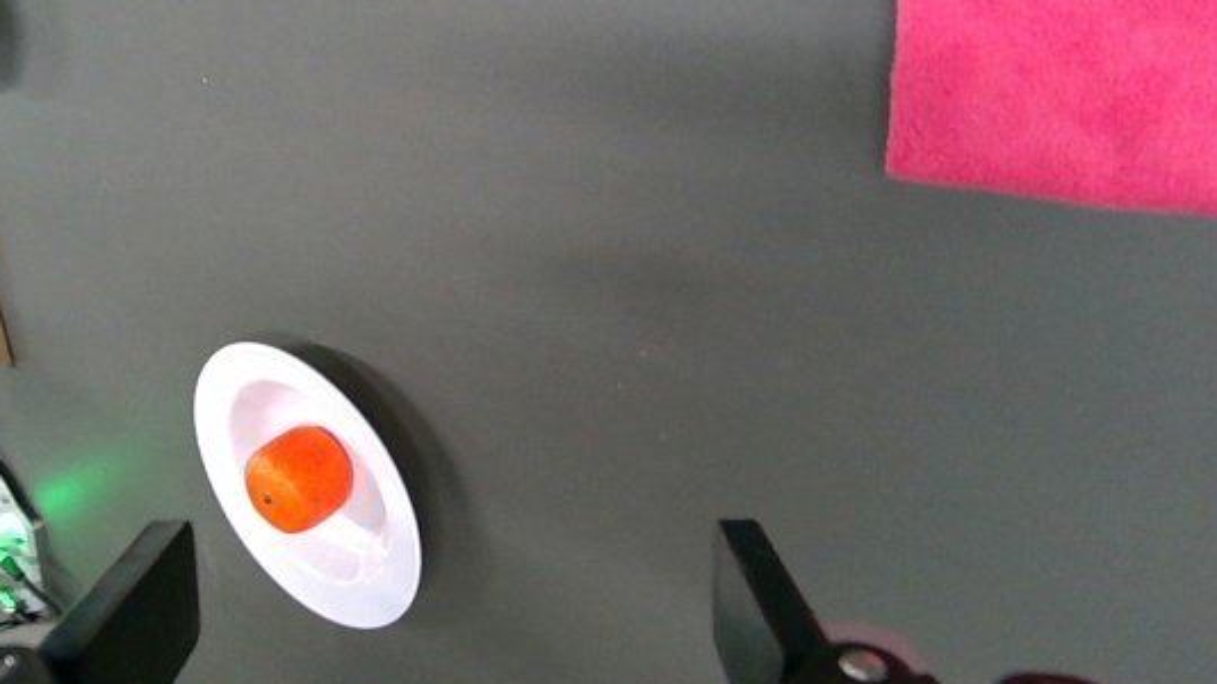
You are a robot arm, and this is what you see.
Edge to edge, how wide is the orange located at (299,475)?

0.067 metres

